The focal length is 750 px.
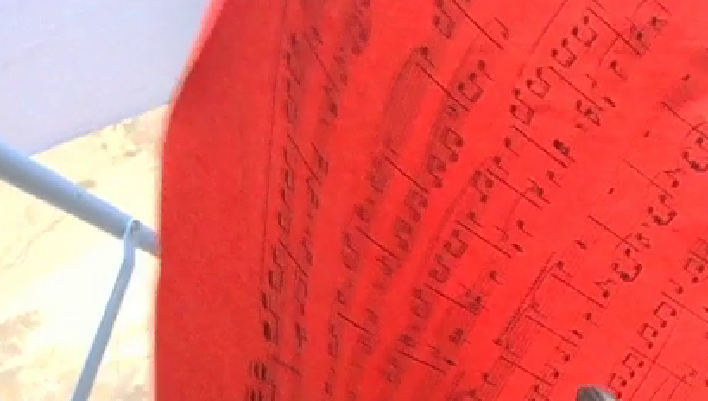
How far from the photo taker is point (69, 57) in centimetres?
68.1

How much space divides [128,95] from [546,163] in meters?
0.591

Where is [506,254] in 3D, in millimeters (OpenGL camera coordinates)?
(44, -15, -209)

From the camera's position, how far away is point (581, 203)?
0.214m

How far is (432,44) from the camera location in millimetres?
182

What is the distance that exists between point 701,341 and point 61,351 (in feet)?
1.331

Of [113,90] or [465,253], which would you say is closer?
[465,253]

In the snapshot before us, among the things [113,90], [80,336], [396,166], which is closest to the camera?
[396,166]

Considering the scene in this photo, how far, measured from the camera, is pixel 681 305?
0.736 ft

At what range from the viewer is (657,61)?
0.209m

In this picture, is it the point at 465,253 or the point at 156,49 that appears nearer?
the point at 465,253

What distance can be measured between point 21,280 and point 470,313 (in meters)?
0.436

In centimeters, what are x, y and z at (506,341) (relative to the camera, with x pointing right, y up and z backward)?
(4.5, -4.1, -21.4)

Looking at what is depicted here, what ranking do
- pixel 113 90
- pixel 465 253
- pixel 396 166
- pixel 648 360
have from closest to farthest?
pixel 396 166
pixel 465 253
pixel 648 360
pixel 113 90

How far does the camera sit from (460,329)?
206 millimetres

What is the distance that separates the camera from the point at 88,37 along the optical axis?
2.246 feet

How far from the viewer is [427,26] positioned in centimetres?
17.9

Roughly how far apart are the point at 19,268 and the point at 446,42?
46.6 centimetres

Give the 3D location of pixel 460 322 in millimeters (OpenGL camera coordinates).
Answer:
(30, -34, -206)

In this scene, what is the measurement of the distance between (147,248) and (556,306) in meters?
0.259

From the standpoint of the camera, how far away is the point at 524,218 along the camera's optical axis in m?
0.209

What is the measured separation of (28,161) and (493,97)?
208 millimetres
